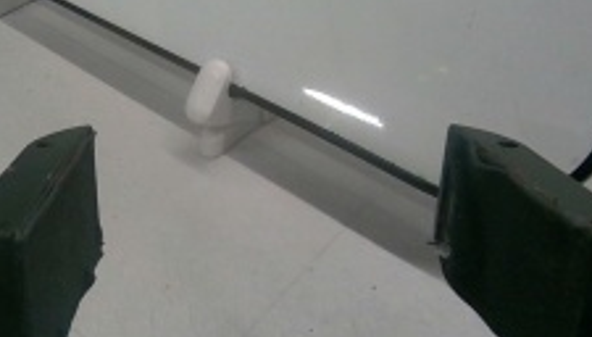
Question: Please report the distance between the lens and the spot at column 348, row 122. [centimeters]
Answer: Approximately 17.6 cm.

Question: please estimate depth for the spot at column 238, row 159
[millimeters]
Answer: Approximately 212 mm.

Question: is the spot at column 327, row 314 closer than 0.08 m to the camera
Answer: No.

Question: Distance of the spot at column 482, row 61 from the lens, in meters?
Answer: Approximately 0.158 m.

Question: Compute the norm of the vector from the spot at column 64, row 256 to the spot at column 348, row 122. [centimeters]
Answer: Approximately 11.1 cm.

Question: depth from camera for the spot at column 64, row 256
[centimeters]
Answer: Approximately 8.0 cm.

